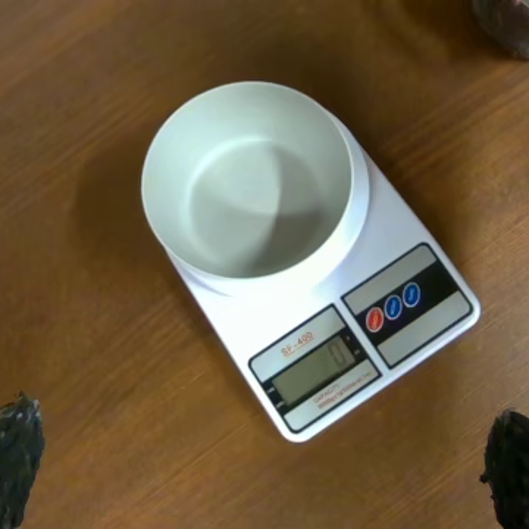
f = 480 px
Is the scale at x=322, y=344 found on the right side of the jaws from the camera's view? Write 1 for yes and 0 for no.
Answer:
1
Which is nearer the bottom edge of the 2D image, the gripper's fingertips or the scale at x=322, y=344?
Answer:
The gripper's fingertips.
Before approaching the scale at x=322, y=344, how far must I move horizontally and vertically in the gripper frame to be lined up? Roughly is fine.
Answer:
Right by 3 cm, down by 11 cm.
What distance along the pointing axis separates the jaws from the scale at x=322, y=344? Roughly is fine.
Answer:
About 18 cm.
